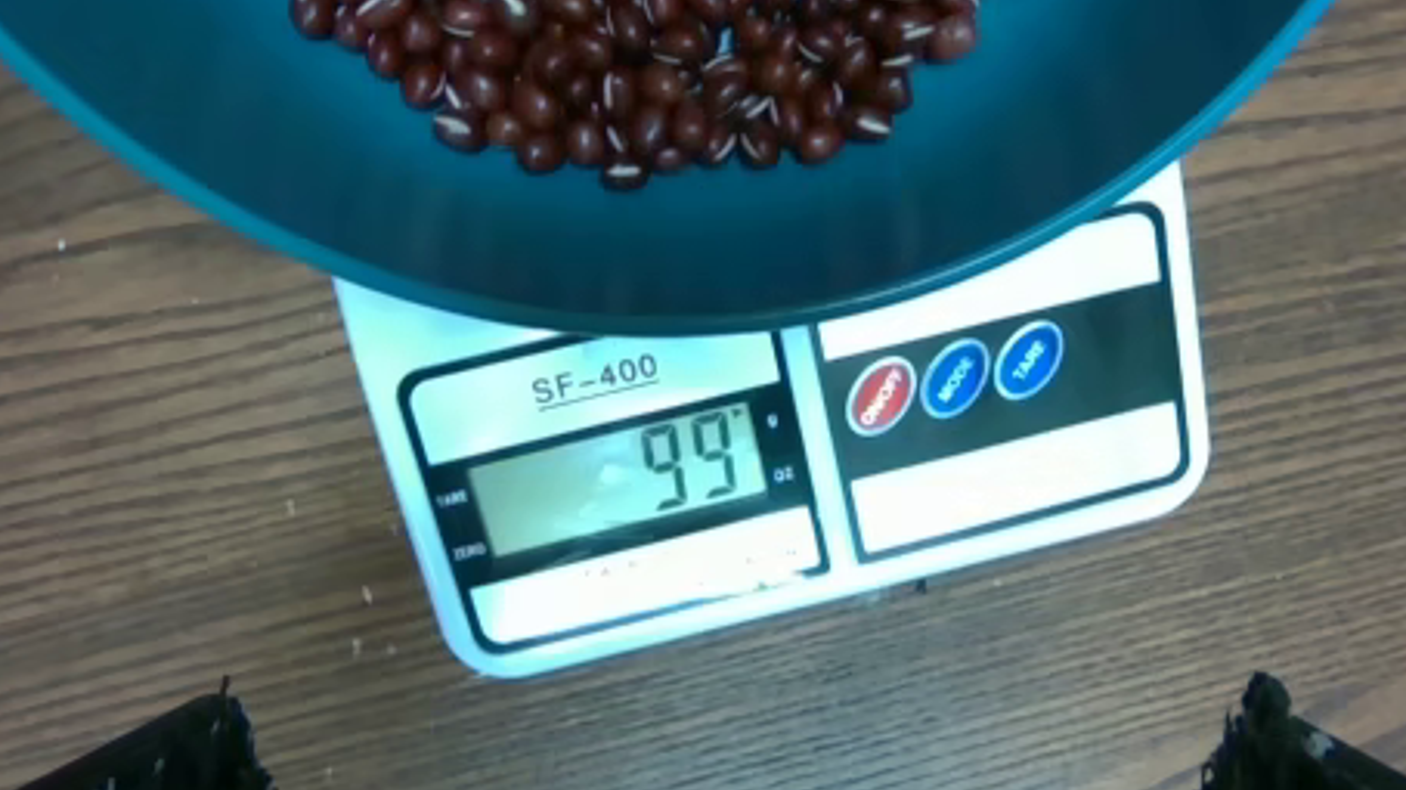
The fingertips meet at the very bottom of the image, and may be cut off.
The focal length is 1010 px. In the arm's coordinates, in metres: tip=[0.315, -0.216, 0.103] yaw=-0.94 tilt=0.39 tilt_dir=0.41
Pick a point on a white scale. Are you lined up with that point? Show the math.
White scale: pixel (667, 487)
Going straight down, the gripper lands at: (705, 544)
Offset right in the picture: about -0.007 m
Offset up in the picture: about 0.010 m
Picture right, in the arm's axes = (cos(yaw), sin(yaw)) = (cos(-0.94), sin(-0.94)) = (0.590, -0.808)
Picture up, in the arm's axes = (-sin(yaw), cos(yaw)) = (0.808, 0.590)
Move = offset right * picture right + offset up * picture up = -0.007 * (0.590, -0.808) + 0.010 * (0.808, 0.590) = (0.004, 0.012) m
Goal = tip + move = (0.315, -0.216) + (0.004, 0.012) = (0.319, -0.204) m
Length of the move = sqrt(0.004^2 + 0.012^2) = 0.013 m
Lined up (within 0.02 m)? 0.013 < 0.02, so yes
